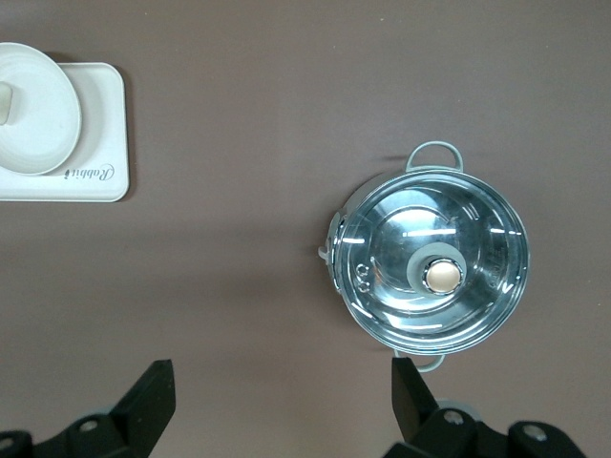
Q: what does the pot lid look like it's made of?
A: It looks like clear glass or plastic with a shiny rim.
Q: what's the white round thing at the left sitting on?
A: a white tray-like base
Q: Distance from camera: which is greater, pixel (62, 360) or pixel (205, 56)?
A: Pixel (62, 360).
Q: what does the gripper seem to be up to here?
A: It's open above the table near a lidded pot, maybe about to handle the pot or its lid, but the exact task isn't clear.
